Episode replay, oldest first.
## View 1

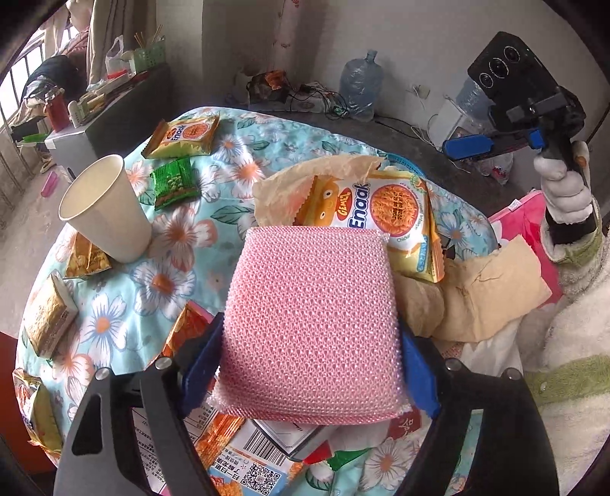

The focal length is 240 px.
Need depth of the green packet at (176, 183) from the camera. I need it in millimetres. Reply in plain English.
Roughly 215 mm from the viewpoint.
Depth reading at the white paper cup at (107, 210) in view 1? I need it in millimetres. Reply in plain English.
It's roughly 126 mm from the lens.
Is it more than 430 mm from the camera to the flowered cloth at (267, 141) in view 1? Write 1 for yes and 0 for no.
0
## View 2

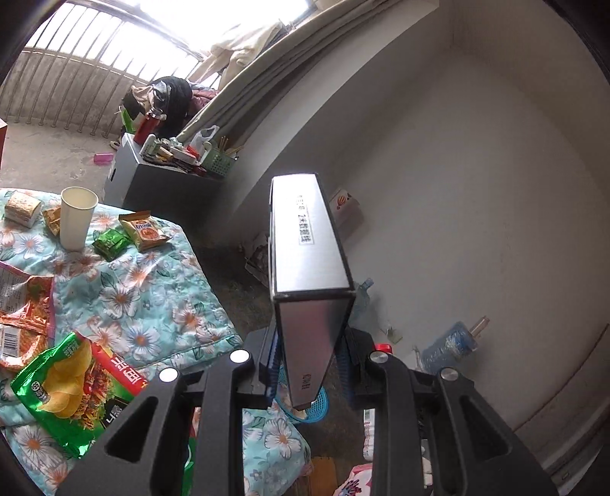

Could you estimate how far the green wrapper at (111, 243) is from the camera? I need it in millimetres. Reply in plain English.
305 mm or so.
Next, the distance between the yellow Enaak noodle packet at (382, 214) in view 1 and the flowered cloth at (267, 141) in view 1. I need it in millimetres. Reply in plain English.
I get 209 mm.
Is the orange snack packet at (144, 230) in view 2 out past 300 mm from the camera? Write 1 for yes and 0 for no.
1
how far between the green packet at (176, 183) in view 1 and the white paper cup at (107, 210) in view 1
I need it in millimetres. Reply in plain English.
Estimated: 99 mm.
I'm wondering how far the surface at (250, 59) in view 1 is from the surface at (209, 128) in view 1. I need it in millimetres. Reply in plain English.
Somewhere around 1229 mm.
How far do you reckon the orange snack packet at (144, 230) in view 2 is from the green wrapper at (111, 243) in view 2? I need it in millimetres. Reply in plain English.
Estimated: 94 mm.
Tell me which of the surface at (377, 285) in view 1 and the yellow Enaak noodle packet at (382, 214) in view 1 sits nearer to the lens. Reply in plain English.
Pretty sure it's the surface at (377, 285) in view 1.
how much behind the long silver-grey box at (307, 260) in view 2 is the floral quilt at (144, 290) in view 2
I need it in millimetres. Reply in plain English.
Estimated 239 mm.
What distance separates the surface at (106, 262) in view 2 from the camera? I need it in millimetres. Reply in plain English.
286 mm from the camera.
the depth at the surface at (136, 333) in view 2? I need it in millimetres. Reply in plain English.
258 mm from the camera.
